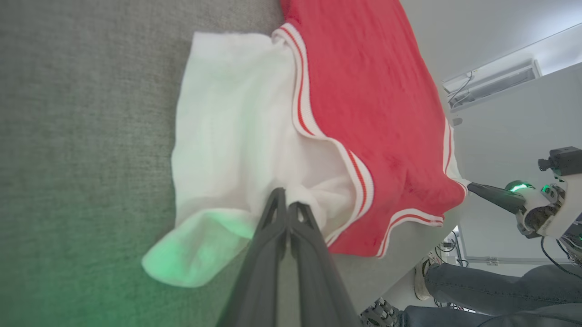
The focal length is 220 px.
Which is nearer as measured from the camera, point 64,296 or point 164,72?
point 64,296

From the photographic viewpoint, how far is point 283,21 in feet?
0.569

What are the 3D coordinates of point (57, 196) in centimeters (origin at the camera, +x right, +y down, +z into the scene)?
(-8.6, 1.5, 7.9)

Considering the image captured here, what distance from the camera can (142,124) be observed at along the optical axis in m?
0.100

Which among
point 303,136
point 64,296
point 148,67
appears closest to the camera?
point 64,296

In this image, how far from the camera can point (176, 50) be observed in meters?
0.115

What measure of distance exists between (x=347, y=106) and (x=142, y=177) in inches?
6.31

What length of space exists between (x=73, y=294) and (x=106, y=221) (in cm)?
2.8

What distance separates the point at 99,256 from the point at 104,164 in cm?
3.7

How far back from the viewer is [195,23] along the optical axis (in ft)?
0.409

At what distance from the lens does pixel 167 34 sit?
0.374 ft

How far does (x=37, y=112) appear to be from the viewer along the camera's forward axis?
79 mm

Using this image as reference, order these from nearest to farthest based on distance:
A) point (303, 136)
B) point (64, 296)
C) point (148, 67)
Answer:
point (64, 296), point (148, 67), point (303, 136)

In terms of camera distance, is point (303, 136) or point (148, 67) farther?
point (303, 136)

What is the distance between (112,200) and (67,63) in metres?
0.059

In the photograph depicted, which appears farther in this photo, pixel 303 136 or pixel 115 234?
pixel 303 136

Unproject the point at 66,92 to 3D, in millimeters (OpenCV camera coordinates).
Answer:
(-88, -25, 85)

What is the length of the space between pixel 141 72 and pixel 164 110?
0.77 inches

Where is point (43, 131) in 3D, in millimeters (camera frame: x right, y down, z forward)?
(-91, -10, 79)

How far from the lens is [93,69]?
91mm

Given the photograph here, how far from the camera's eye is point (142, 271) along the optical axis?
3.73 inches

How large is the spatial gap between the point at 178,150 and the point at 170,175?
0.014 m

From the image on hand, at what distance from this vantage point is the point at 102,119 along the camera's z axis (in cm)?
9.1
